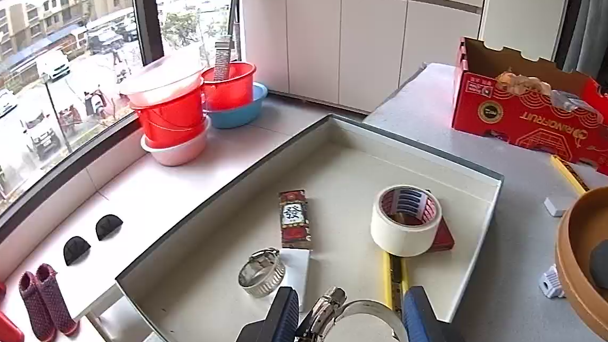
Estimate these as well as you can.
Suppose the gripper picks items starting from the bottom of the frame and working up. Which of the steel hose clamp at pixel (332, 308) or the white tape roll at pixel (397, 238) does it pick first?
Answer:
the steel hose clamp
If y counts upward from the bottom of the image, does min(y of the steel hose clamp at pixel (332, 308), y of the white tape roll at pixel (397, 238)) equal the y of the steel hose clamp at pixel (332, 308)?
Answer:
yes
